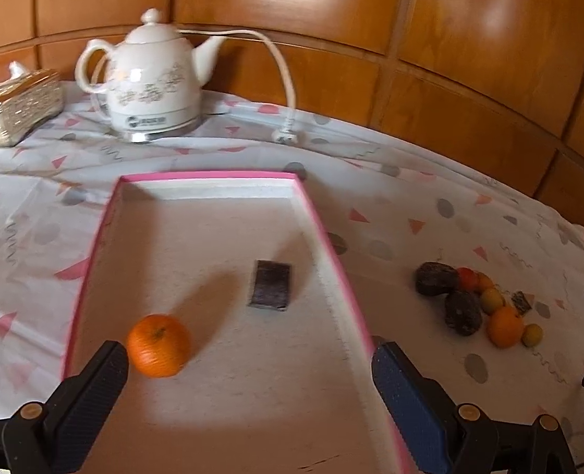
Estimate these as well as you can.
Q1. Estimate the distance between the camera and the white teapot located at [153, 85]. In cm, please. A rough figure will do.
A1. Approximately 37cm.

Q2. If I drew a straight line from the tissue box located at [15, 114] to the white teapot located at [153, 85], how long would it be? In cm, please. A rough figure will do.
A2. Approximately 28cm.

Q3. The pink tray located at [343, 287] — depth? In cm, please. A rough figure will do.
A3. Approximately 23cm.

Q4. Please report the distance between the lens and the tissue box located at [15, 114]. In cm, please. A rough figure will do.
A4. Approximately 36cm.

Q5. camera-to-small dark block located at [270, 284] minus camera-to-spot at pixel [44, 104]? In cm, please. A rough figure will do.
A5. Approximately -21cm.

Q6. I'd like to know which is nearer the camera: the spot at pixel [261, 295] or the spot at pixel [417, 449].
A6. The spot at pixel [417, 449].

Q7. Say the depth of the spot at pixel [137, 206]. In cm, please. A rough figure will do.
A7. Approximately 30cm.

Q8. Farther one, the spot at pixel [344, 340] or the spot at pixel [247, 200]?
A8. The spot at pixel [247, 200].

